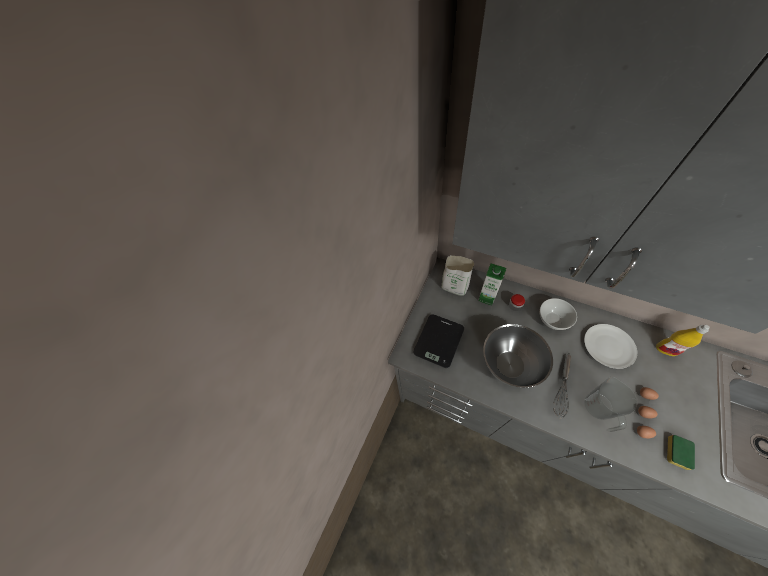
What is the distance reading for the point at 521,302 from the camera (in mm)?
1446

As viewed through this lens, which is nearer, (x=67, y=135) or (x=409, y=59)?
(x=67, y=135)

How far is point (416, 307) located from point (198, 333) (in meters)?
1.208

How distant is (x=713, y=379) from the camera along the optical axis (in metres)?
1.263

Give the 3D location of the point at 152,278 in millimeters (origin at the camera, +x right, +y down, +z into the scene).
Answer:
(-236, -10, 328)

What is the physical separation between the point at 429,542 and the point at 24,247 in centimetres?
218.1

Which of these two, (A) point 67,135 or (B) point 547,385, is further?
(B) point 547,385

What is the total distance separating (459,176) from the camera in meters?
1.232

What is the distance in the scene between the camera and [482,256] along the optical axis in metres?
1.538

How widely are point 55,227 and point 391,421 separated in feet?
6.998

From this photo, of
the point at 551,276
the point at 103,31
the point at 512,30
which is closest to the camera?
the point at 103,31

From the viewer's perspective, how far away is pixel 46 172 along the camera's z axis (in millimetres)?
231

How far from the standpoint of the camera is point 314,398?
822 mm

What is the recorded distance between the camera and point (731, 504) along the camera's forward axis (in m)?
1.056

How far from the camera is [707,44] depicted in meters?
0.459

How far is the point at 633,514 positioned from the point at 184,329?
2443mm

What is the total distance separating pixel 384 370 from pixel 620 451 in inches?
36.58

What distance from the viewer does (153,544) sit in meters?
0.459

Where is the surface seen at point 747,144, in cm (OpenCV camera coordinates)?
(59.6, -23.5, 52.7)

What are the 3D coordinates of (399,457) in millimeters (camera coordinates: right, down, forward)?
(97, 1066, 2022)

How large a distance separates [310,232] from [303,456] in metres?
0.657

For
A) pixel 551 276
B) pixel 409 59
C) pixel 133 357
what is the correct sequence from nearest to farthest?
pixel 133 357 → pixel 409 59 → pixel 551 276
